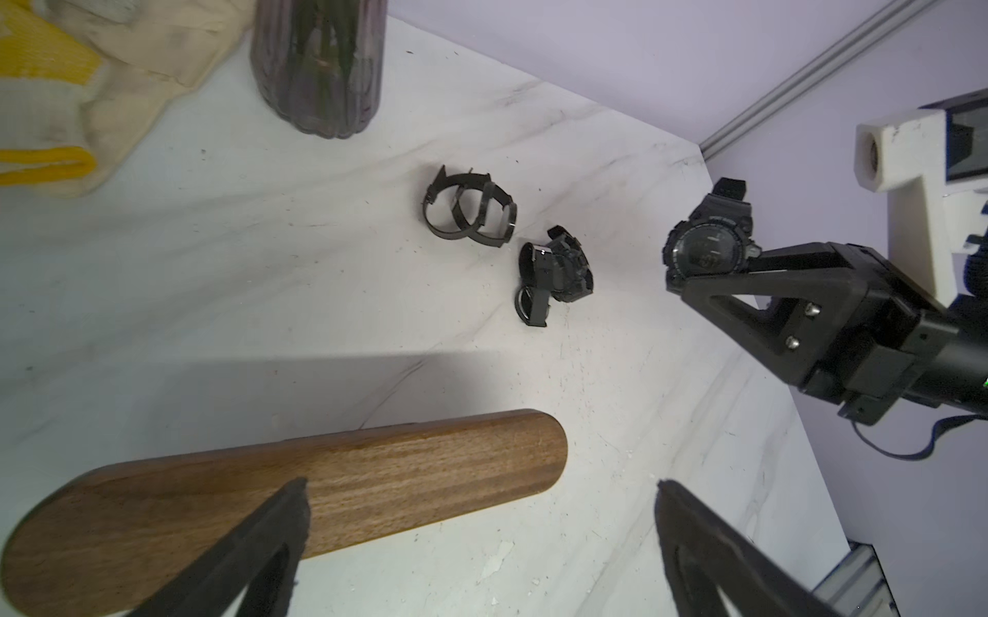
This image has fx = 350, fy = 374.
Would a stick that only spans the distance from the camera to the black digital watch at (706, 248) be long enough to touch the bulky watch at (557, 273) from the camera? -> No.
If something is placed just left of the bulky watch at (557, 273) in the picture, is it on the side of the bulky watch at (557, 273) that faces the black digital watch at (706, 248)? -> No.
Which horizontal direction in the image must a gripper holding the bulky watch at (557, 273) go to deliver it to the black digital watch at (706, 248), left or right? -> Right.
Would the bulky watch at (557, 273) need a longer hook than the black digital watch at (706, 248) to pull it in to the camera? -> Yes.
